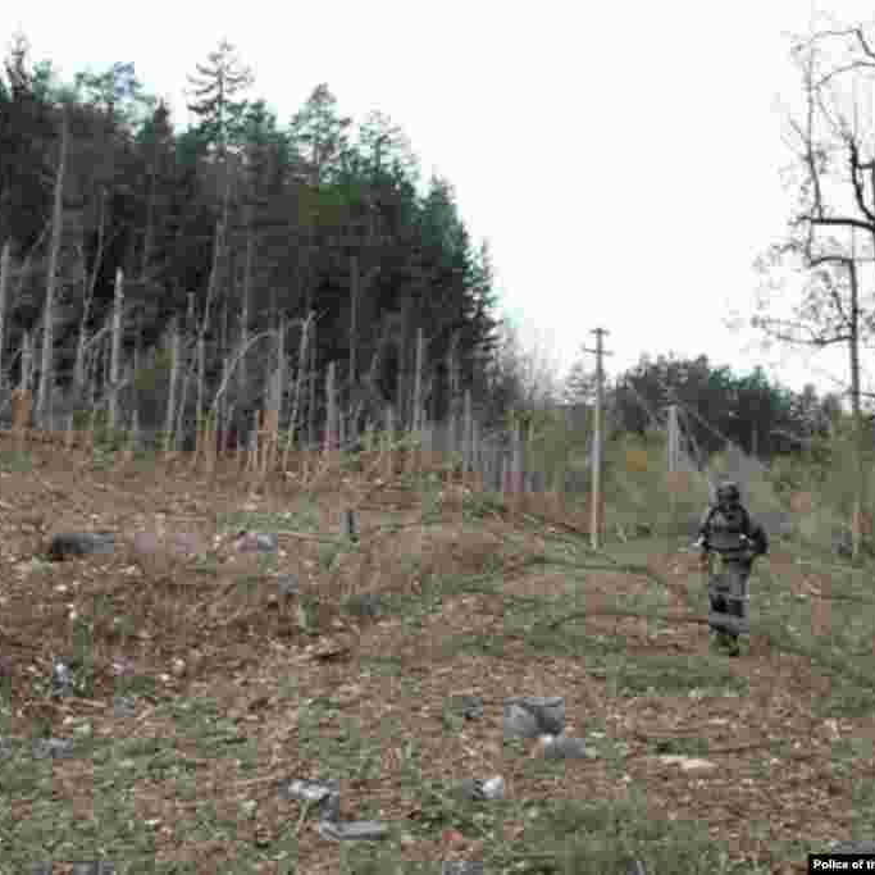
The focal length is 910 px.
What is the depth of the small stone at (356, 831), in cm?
398.4
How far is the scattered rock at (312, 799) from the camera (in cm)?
428.1
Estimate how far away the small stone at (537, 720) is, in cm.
533.2
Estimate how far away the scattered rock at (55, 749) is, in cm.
494.5
